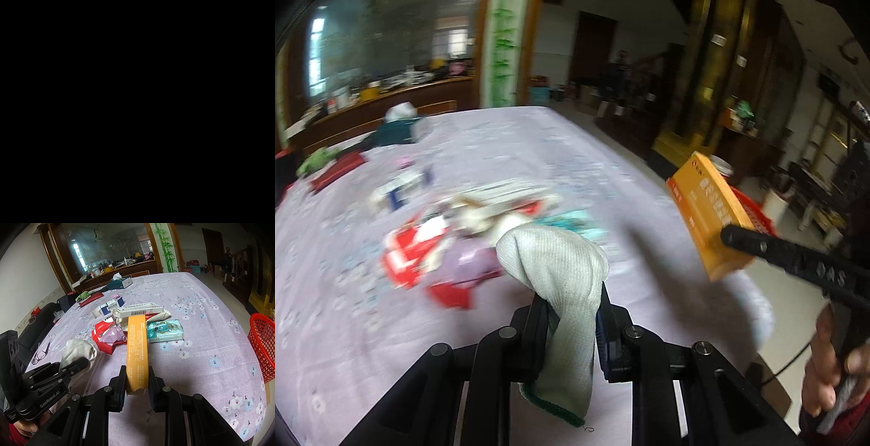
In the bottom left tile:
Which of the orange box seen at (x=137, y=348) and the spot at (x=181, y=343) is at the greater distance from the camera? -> spot at (x=181, y=343)
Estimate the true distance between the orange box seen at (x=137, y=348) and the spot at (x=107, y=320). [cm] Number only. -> 18.7
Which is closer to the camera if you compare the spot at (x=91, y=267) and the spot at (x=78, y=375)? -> spot at (x=78, y=375)
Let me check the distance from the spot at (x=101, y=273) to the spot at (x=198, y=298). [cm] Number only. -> 123.2
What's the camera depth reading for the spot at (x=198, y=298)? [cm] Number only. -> 30.2
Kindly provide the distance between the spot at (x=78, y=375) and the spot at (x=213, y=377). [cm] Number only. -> 22.6
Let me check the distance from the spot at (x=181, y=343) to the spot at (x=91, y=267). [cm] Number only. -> 156.9
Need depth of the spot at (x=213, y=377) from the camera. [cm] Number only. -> 13.2
